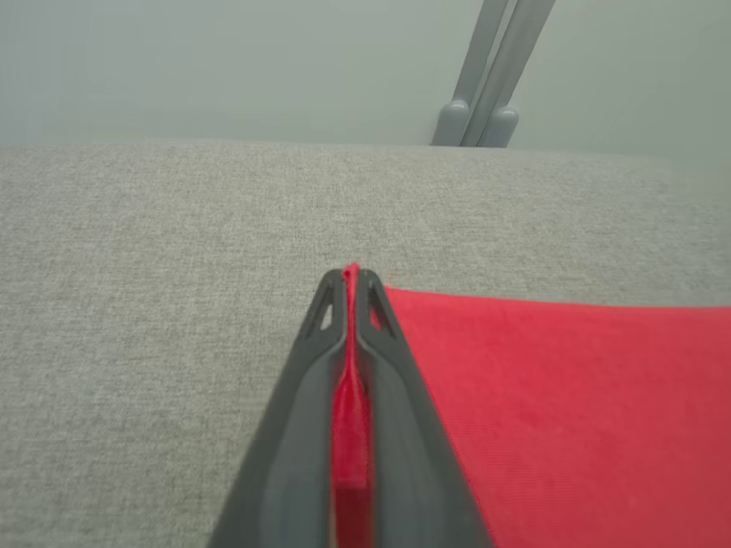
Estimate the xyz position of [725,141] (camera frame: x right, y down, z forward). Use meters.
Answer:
(0.572, -0.210, 0.602)

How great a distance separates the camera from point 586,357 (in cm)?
15.3

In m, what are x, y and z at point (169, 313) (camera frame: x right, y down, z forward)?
(-0.073, 0.015, 0.136)

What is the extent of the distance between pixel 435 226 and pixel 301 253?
66 millimetres

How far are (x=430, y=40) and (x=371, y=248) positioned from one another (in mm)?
395

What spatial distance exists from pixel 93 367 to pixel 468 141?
21.86 inches

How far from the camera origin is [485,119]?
0.538 meters

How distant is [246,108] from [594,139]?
0.514 metres

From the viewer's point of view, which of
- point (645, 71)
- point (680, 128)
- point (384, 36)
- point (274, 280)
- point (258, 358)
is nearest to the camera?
point (258, 358)

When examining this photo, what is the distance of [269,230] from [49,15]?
1.457ft

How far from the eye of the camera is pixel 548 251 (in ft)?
0.592

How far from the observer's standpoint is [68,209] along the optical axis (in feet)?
0.535

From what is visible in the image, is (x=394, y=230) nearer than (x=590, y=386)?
No

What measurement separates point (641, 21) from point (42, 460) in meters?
0.646

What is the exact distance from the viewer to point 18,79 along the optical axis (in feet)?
1.341

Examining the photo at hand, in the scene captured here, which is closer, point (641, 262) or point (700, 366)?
point (700, 366)

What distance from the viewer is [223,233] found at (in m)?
0.164

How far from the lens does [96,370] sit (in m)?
0.121

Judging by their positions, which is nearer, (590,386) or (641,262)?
(590,386)

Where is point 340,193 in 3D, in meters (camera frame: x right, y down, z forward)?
(-0.012, -0.042, 0.192)

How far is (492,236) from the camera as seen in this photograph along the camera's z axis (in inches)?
7.20

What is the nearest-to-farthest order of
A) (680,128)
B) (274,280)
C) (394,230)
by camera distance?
1. (274,280)
2. (394,230)
3. (680,128)

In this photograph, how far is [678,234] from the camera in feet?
0.667
